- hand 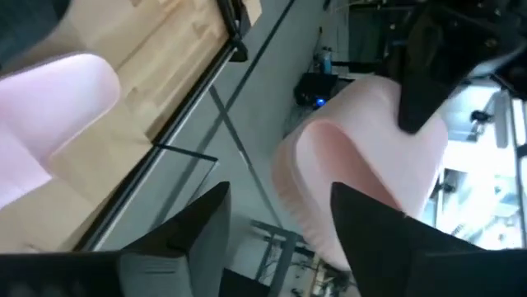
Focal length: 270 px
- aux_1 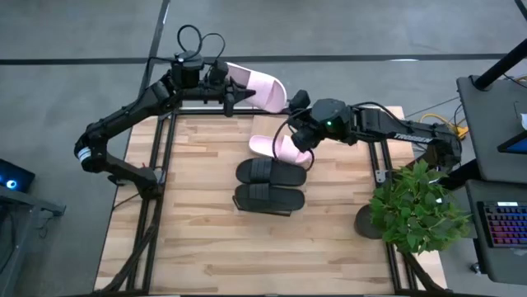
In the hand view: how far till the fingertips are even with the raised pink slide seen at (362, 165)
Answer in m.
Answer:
approximately 0.056 m
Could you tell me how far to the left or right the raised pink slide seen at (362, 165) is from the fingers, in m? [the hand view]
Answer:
right 0.052 m
